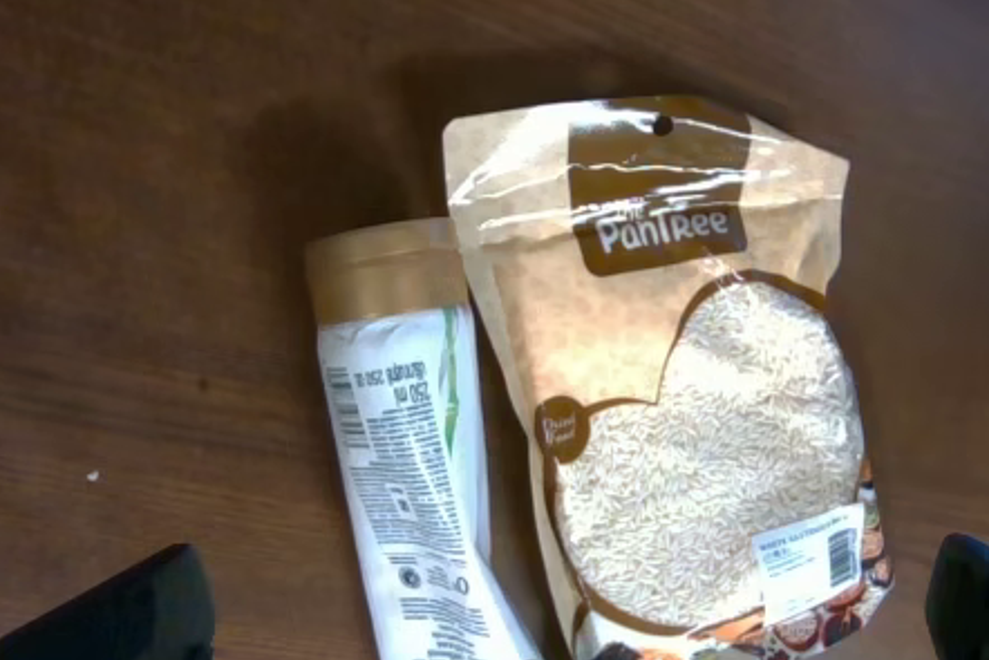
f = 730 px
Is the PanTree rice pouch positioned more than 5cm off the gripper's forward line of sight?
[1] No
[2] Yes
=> 1
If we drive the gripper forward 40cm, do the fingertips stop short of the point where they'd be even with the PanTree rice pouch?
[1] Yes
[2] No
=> 2
